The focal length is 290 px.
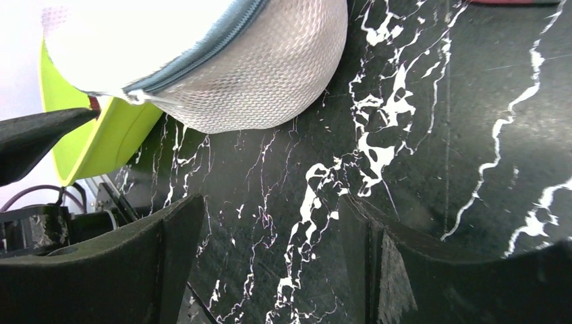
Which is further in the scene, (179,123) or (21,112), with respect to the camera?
(21,112)

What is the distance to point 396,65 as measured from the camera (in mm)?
189

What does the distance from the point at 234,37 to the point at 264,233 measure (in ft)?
0.636

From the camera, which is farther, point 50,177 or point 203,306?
point 50,177

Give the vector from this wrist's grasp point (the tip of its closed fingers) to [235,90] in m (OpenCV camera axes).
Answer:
(-0.020, -0.059, 0.014)

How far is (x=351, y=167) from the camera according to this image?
0.693 feet

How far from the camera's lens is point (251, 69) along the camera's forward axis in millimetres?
146

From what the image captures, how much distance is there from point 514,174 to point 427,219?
51 millimetres

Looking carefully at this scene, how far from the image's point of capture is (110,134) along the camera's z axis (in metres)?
0.339

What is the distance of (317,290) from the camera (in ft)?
0.761

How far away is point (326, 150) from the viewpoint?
224mm

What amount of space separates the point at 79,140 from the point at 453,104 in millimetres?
537

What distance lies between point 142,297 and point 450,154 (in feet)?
0.554

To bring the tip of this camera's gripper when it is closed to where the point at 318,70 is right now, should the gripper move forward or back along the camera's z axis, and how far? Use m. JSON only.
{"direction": "forward", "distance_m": 0.026}

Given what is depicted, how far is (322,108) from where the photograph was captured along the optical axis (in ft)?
0.741

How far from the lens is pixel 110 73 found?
0.125m

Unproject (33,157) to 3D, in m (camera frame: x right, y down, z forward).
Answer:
(-0.134, -0.004, 0.153)

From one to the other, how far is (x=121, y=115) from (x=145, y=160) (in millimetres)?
113

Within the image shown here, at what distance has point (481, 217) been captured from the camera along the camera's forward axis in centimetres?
16.1

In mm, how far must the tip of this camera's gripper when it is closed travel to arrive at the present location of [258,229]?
133

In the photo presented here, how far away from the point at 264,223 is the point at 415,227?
13.3 centimetres

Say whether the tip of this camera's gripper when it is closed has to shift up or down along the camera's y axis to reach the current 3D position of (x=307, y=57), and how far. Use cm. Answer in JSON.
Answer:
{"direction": "up", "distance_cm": 7.4}

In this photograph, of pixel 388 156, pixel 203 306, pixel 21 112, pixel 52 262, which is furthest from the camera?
pixel 21 112

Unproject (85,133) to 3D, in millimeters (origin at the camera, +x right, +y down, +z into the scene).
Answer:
(-340, -52, 490)

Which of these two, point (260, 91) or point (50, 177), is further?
point (50, 177)

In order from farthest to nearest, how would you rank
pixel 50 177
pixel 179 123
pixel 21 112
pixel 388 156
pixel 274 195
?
pixel 50 177
pixel 21 112
pixel 179 123
pixel 274 195
pixel 388 156

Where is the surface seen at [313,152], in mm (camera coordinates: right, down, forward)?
(21, -10, 232)
